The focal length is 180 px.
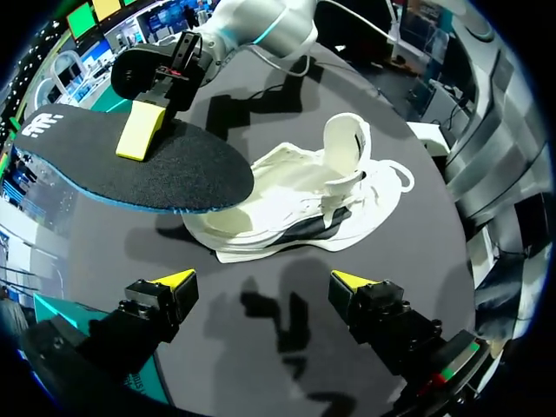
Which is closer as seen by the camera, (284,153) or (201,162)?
(201,162)

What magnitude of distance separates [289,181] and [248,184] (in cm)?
9.0

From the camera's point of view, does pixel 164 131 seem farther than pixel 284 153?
No

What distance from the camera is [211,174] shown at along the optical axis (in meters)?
0.123

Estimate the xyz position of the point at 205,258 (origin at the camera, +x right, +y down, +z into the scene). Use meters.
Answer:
(-0.094, 0.075, 0.247)

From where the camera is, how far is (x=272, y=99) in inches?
15.26

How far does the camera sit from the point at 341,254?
0.234 meters

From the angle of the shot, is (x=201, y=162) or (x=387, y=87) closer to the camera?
(x=201, y=162)

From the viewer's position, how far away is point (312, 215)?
16.4 cm

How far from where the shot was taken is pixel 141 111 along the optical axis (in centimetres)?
8.8

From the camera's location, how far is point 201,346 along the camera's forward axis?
19.1 centimetres

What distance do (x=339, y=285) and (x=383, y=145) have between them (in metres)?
0.332

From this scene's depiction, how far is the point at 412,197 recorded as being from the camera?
0.257 m

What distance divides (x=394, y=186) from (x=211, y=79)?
1.001ft

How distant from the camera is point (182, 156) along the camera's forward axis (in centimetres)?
11.5

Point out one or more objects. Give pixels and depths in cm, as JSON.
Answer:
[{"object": "shoe", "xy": [305, 201], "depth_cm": 14.6}]

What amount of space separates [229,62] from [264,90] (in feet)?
1.023

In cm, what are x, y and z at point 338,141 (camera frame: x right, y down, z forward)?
(5.6, -5.5, 13.9)
